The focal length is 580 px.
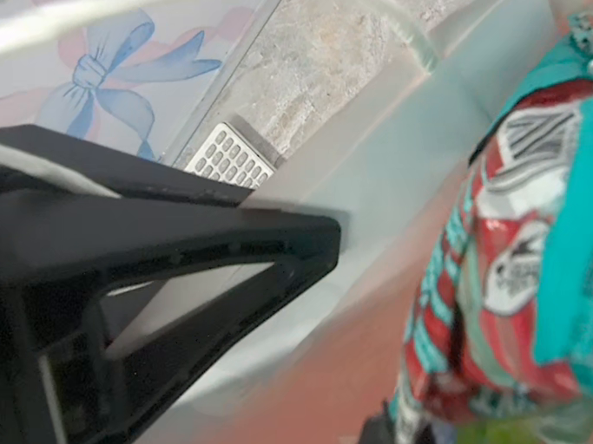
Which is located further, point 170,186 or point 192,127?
point 192,127

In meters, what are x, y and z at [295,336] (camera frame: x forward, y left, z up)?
(0.187, -0.001, -0.031)

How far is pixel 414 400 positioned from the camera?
8.1 cm

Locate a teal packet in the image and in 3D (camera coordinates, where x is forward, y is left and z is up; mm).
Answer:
[567, 245], at (75, -36, -3)

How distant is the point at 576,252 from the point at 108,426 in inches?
4.28

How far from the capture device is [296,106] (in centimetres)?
50.7

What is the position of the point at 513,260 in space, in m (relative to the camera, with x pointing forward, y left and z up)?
(0.077, -0.029, -0.005)

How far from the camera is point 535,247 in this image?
0.08 meters

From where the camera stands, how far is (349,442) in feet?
0.74

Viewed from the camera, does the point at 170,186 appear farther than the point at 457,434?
Yes

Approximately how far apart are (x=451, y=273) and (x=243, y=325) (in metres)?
0.09

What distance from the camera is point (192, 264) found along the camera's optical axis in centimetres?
13.5

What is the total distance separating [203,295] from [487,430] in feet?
0.29

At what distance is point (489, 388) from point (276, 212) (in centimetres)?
7.8

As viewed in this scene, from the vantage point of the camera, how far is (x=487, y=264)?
0.257ft

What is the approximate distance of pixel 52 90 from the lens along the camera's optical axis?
0.54m

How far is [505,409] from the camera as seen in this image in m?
0.08
